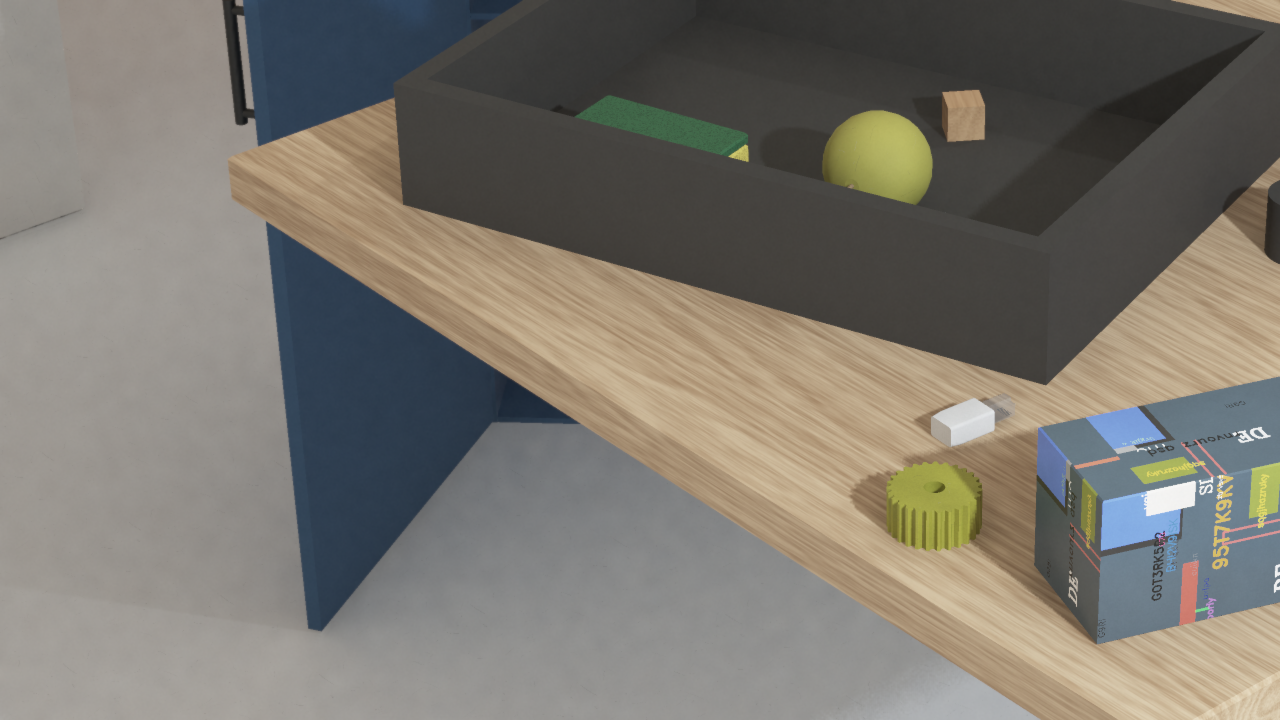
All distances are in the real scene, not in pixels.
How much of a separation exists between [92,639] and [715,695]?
0.584 metres

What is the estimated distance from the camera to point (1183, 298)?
1.748 m

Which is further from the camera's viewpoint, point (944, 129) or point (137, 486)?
point (137, 486)

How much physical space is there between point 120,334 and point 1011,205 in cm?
190.1

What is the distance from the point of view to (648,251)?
1.784m

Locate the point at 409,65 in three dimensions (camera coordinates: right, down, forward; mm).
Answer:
(-211, -269, 3064)

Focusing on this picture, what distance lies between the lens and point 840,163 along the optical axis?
1.800 meters

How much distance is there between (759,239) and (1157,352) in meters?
0.212

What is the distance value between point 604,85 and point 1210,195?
0.383m

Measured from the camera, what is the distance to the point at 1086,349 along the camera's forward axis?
67.16 inches

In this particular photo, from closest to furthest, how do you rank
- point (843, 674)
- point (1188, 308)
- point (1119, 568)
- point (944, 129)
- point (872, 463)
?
point (1119, 568)
point (872, 463)
point (1188, 308)
point (944, 129)
point (843, 674)

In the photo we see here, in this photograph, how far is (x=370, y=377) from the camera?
10.147ft

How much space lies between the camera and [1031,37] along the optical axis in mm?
1937

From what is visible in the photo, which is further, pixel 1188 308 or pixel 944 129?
pixel 944 129

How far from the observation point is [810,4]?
2.015 meters

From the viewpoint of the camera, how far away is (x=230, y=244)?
374.7 cm

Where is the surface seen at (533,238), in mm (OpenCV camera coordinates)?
(-58, -66, 1826)
